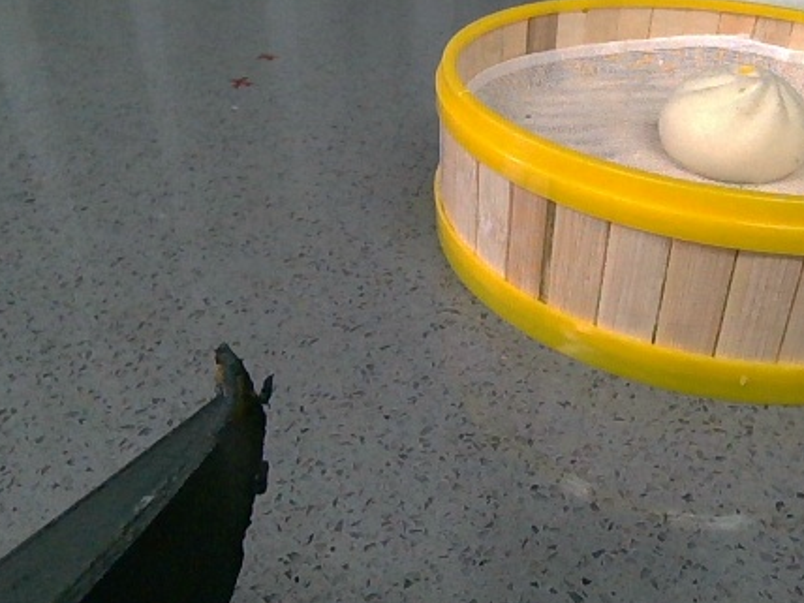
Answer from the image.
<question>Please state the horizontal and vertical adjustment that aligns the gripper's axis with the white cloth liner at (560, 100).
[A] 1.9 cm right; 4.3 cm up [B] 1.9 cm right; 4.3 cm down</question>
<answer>[B] 1.9 cm right; 4.3 cm down</answer>
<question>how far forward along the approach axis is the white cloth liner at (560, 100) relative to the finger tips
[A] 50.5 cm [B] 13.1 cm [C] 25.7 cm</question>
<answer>[C] 25.7 cm</answer>
